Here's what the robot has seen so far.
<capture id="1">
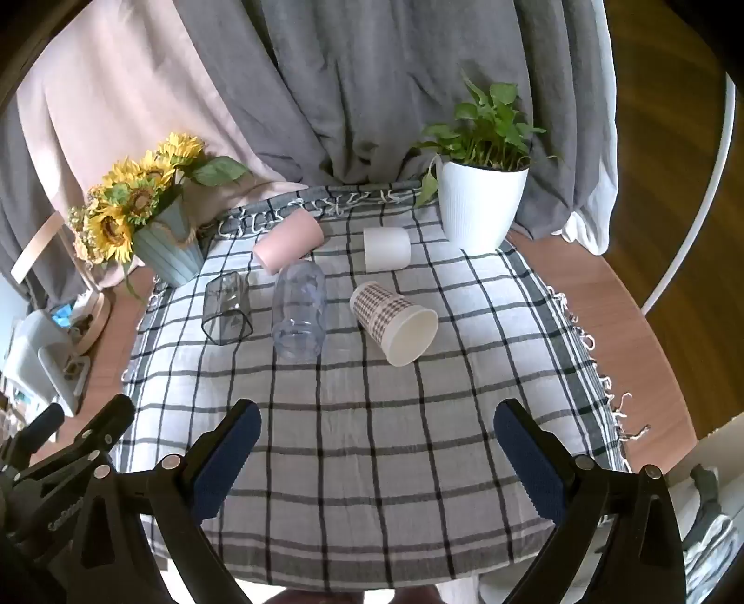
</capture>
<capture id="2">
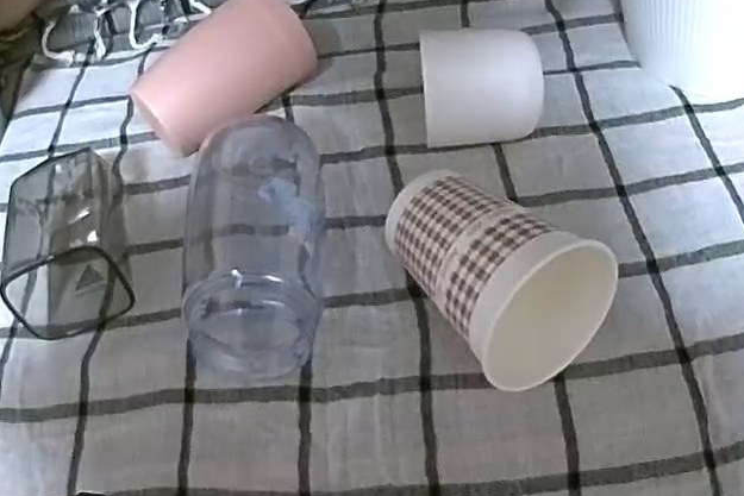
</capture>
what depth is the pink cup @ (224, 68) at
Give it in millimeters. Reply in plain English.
The image puts the pink cup @ (224, 68) at a depth of 416 mm.
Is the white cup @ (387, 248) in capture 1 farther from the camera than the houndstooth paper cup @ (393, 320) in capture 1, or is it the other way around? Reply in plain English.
Out of the white cup @ (387, 248) in capture 1 and the houndstooth paper cup @ (393, 320) in capture 1, the one further from the camera is the white cup.
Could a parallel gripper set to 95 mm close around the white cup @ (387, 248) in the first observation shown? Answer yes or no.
yes
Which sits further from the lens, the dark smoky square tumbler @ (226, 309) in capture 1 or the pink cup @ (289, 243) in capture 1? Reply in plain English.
Of the pink cup @ (289, 243) in capture 1 and the dark smoky square tumbler @ (226, 309) in capture 1, the camera is farther from the pink cup.
